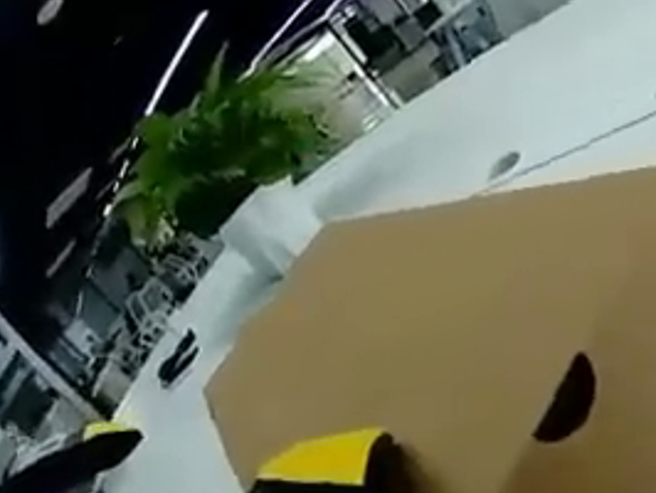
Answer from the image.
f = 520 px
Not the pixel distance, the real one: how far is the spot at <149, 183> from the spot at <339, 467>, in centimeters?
75.7 cm
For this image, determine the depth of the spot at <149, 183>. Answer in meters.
0.787 m
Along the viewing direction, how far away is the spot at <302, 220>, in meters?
0.842 m
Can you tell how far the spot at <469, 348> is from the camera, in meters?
0.129 m
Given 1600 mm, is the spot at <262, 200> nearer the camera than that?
Yes
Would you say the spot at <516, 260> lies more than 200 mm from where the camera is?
No
